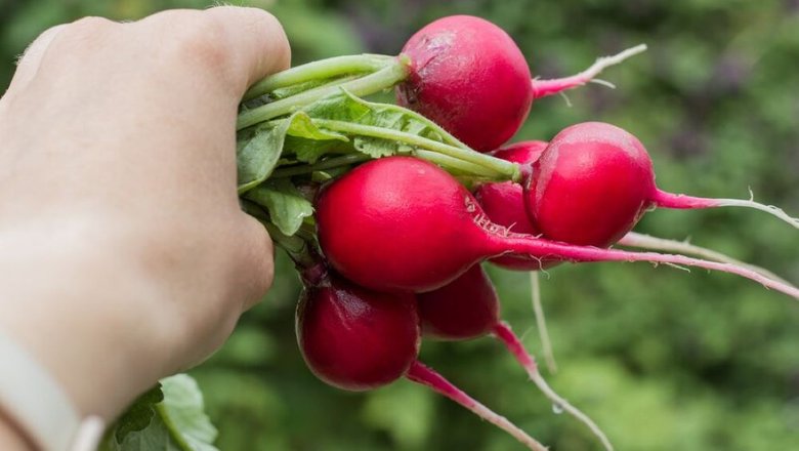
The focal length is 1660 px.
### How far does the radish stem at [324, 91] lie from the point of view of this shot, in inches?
16.7 in.

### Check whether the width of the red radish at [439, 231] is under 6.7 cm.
Yes.

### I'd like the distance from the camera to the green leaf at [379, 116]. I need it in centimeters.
42.0 cm.

